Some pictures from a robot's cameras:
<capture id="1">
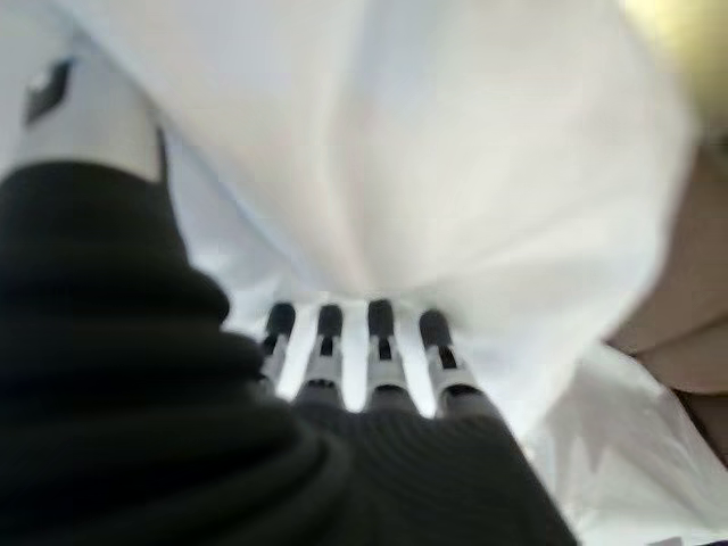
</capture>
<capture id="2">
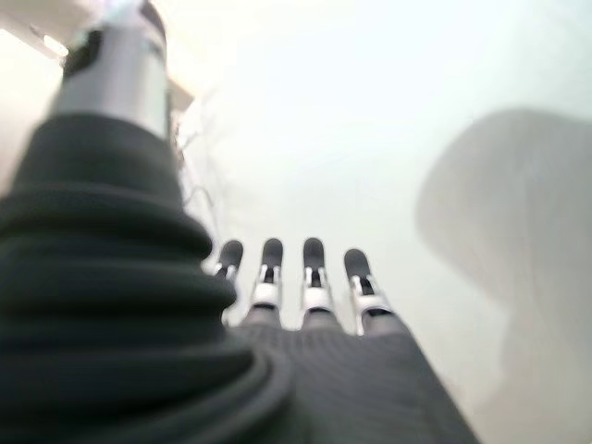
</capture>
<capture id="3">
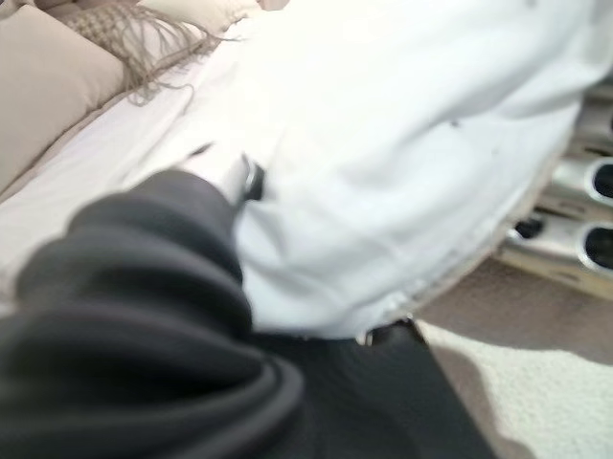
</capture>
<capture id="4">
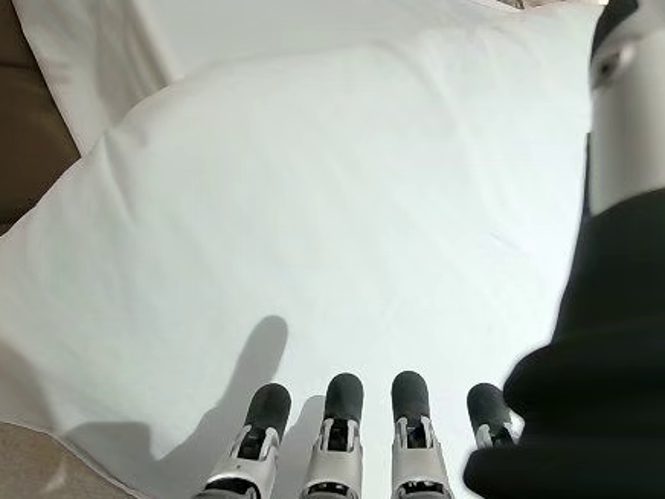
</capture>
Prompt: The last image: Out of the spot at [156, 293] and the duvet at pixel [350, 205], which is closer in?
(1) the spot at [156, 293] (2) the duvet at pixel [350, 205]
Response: 1

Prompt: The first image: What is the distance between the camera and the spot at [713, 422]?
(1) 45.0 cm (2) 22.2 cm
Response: 1

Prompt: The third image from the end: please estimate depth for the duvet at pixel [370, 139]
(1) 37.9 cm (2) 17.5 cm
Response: 1

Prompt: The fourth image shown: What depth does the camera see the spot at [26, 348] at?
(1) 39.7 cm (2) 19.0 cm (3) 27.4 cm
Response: 3

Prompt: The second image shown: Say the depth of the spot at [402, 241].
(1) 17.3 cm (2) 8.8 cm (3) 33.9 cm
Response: 3

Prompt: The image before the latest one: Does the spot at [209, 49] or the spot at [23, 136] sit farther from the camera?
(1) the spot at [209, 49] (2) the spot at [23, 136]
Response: 1

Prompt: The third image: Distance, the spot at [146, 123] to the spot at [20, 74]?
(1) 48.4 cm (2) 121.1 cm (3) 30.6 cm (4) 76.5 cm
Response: 3

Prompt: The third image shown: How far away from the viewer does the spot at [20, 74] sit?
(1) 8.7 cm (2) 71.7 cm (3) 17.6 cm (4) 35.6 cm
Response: 2

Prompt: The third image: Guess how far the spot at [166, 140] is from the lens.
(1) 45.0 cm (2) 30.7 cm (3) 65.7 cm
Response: 3

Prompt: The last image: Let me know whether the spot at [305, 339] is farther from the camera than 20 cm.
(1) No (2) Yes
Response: 2

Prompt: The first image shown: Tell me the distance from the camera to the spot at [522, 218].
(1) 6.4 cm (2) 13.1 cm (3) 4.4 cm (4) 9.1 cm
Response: 2

